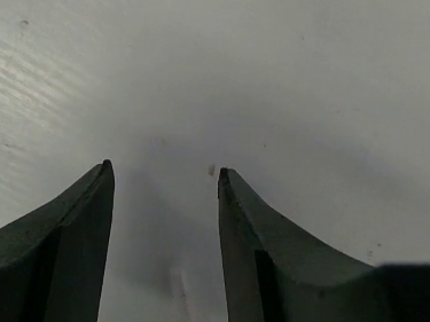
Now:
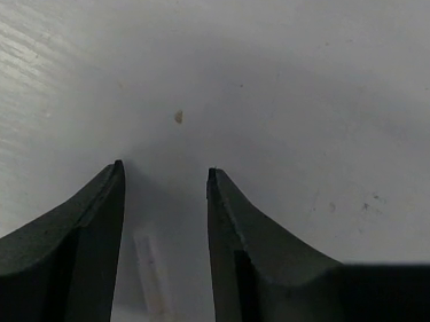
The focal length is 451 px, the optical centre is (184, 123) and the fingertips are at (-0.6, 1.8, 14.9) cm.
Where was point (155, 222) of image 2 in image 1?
[187, 261]
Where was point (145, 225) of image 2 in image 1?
[177, 264]
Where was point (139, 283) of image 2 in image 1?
[169, 314]
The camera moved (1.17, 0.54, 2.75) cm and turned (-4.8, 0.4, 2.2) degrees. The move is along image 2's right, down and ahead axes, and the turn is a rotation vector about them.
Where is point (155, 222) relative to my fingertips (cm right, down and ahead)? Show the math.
Same point in image 1: (187, 261)
Lens distortion: small
Corrected for the turn = (187, 261) rotated by (4.8, -0.4, -2.2) degrees = (188, 220)
Shift in x = 188 - 155 = 33 px
Pixels from centre = 188 - 184 = 4 px
Depth = (focal length * move right - pixels from centre * move ahead) / shift = (451 * 1.17 - 4 * 2.75) / 33 = (527.67 - 11) / 33 = 516.67 / 33 = 15.7 cm
Right of the camera = (x - centre x) * depth / focal length = (155 - 184) * 15.7 / 451 = -1.0 cm
Down from the camera = (y - centre y) * depth / focal length = (222 - 123) * 15.7 / 451 = 3.4 cm
Offset = (right, down, depth) - fingertips = (-1.0, 3.4, 15.7) - (-0.6, 1.8, 14.9) = (-0.4, 1.6, 0.8) cm
Between the fingers? maybe
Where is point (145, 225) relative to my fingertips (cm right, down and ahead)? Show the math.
Same point in image 1: (177, 264)
Lens distortion: small
Corrected for the turn = (177, 264) rotated by (4.8, -0.4, -2.2) degrees = (179, 224)
Shift in x = 179 - 145 = 34 px
Pixels from centre = 179 - 184 = -5 px
Depth = (focal length * move right - pixels from centre * move ahead) / shift = (451 * 1.17 - (-5) * 2.75) / 34 = (527.67 - (-13.75)) / 34 = 541.42 / 34 = 15.9 cm
Right of the camera = (x - centre x) * depth / focal length = (145 - 184) * 15.9 / 451 = -1.4 cm
Down from the camera = (y - centre y) * depth / focal length = (225 - 123) * 15.9 / 451 = 3.6 cm
Offset = (right, down, depth) - fingertips = (-1.4, 3.6, 15.9) - (-0.6, 1.8, 14.9) = (-0.8, 1.8, 1.0) cm
Between the fingers? no
